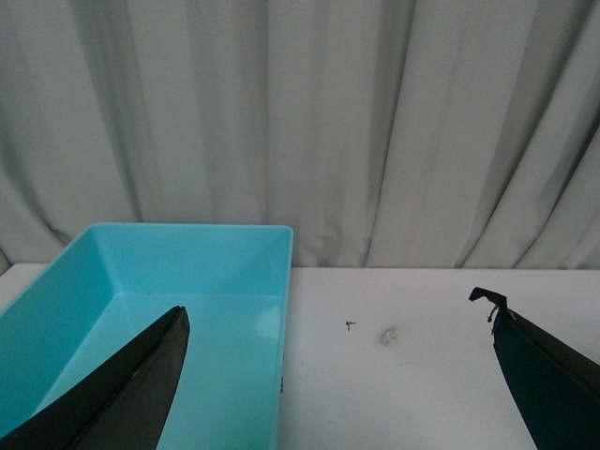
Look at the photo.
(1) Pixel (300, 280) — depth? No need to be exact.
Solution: 0.52 m
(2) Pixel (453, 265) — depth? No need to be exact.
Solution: 0.54 m
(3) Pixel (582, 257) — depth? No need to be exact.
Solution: 0.54 m
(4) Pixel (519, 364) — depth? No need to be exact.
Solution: 0.09 m
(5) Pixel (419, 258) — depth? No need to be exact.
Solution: 0.53 m
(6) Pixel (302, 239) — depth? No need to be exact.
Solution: 0.50 m
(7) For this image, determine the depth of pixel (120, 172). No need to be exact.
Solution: 0.43 m
